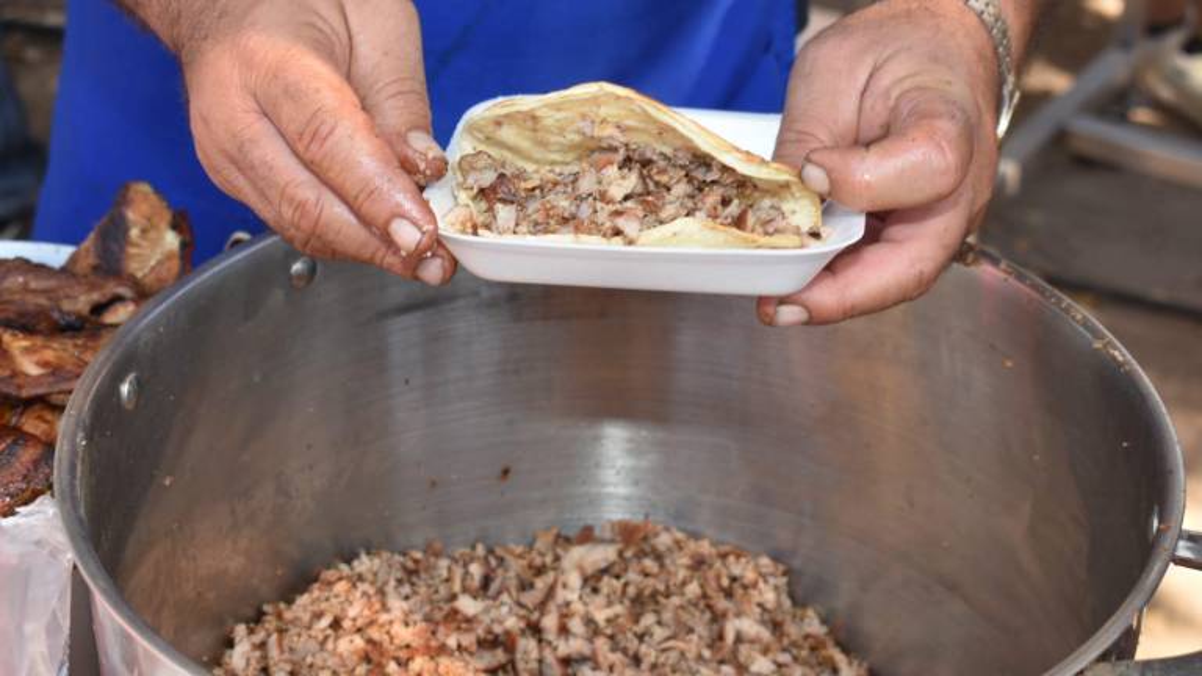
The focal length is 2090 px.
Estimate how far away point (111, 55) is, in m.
1.11
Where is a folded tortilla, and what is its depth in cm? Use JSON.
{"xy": [620, 177], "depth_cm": 87.6}
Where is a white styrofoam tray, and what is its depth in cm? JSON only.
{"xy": [658, 258], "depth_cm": 81.2}
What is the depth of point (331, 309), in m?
0.95
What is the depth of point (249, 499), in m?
0.94
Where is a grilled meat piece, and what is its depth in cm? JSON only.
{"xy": [138, 241], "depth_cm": 95.9}
